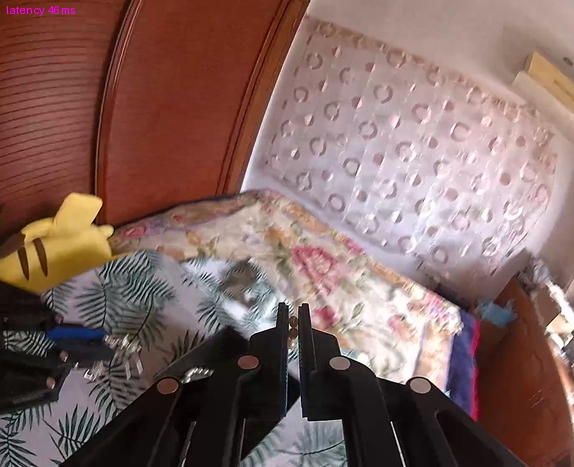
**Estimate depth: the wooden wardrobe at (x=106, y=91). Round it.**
about 56 cm

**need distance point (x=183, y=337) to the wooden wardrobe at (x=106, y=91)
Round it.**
about 76 cm

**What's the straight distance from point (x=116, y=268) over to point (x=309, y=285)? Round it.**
about 73 cm

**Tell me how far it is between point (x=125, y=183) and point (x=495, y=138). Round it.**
about 219 cm

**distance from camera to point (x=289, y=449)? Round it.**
about 23 cm

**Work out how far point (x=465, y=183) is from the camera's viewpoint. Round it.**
about 152 cm

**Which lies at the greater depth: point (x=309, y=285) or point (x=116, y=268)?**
point (x=309, y=285)

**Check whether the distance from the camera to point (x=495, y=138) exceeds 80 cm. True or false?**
true

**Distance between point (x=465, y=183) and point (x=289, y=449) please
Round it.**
about 193 cm

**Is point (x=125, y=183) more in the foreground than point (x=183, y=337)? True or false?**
false

